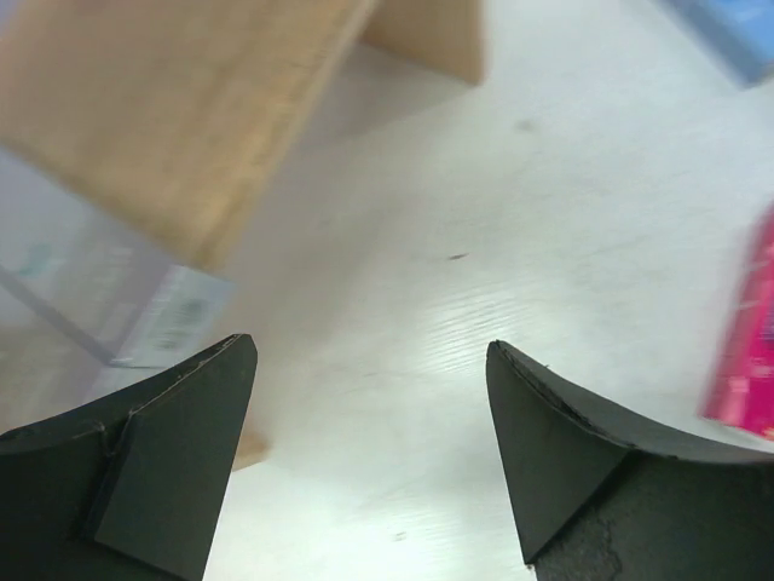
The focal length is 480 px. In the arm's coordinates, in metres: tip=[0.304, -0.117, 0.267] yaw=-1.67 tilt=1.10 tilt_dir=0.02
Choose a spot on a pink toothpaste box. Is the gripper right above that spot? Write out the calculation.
Pink toothpaste box: at (740, 402)
Spot straight below the gripper: (455, 376)
Gap right in the image ≈ 0.190 m
Gap up in the image ≈ -0.018 m
Image right, in the arm's axes = (cos(yaw), sin(yaw)) = (cos(-1.67), sin(-1.67)) = (-0.099, -0.995)
Image up, in the arm's axes = (-sin(yaw), cos(yaw)) = (0.995, -0.099)
Move = gap right × image right + gap up × image up = 0.190 × (-0.099, -0.995) + (-0.018) × (0.995, -0.099) = (-0.037, -0.187) m
Target = tip + move = (0.304, -0.117) + (-0.037, -0.187) = (0.267, -0.304) m
Distance to move = √((-0.037)² + (-0.187)²) = 0.191 m
Lined up (within 0.02 m)? 0.191 ≥ 0.02, so no
